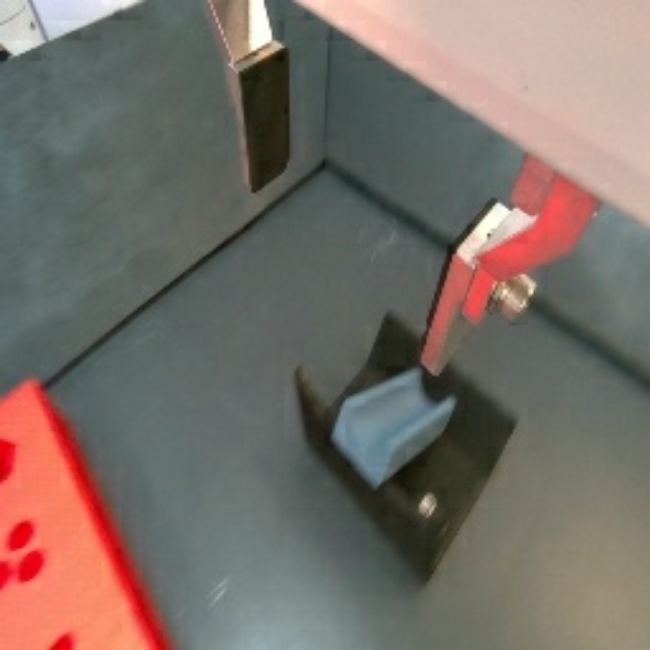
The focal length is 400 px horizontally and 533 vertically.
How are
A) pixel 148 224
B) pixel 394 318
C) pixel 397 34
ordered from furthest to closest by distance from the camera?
pixel 148 224, pixel 394 318, pixel 397 34

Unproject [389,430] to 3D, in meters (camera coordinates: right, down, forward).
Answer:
(0.047, 0.050, 0.257)

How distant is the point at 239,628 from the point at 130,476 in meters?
0.13

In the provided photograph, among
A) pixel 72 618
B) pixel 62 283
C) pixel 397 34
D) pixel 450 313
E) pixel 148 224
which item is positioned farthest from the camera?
pixel 148 224

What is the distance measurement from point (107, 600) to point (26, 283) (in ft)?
0.83

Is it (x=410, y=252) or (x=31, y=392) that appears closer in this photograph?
(x=31, y=392)

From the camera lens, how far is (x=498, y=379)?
343 mm

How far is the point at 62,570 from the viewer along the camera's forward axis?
0.793 feet

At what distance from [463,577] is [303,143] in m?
0.40

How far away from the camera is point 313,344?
379 millimetres

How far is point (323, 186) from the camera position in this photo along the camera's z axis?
1.651 feet

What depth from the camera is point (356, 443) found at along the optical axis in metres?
0.24

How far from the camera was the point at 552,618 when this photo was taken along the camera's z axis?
251 mm

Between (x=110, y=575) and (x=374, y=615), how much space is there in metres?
0.17

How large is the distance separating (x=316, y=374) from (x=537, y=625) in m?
0.21

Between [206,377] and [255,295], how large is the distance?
8.5cm

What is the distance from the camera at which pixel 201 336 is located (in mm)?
395

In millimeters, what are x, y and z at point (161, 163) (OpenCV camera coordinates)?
(-167, -132, 423)

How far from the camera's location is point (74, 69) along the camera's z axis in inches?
15.30

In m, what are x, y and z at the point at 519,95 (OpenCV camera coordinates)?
(0.034, -0.029, 0.065)

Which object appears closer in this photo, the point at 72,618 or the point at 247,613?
the point at 72,618

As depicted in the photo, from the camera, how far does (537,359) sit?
35.0cm

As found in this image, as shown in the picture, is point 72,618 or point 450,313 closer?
point 450,313
